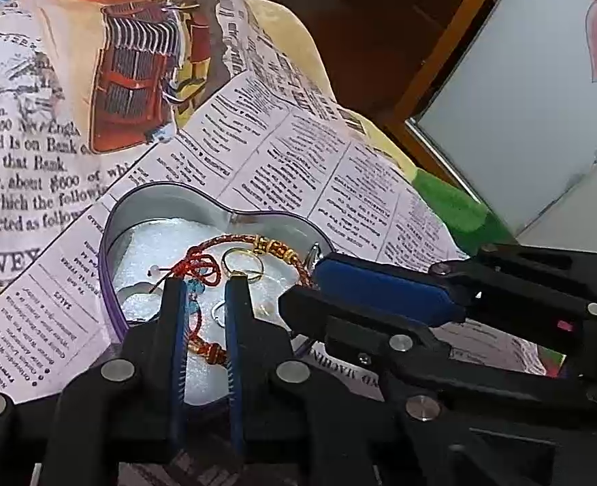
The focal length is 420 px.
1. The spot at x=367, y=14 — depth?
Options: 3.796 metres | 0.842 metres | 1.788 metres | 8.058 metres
1.788 metres
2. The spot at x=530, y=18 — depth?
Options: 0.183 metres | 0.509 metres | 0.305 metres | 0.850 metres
0.850 metres
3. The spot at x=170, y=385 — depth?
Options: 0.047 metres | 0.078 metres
0.078 metres
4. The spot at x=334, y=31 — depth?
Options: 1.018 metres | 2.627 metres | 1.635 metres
1.635 metres
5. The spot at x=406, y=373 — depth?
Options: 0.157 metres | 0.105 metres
0.105 metres
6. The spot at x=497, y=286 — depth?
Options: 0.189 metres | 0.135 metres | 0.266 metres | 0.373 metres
0.135 metres
